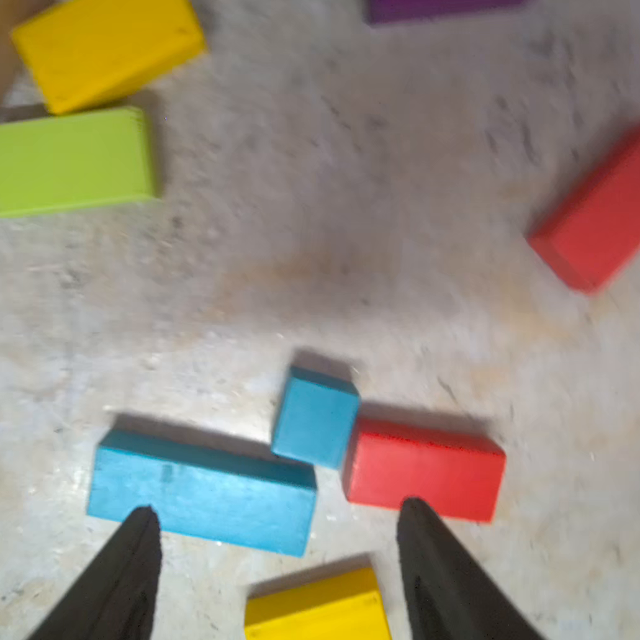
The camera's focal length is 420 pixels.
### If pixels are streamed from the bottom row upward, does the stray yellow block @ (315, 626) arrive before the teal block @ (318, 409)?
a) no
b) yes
b

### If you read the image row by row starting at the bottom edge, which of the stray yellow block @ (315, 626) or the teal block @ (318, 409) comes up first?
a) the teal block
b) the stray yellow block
b

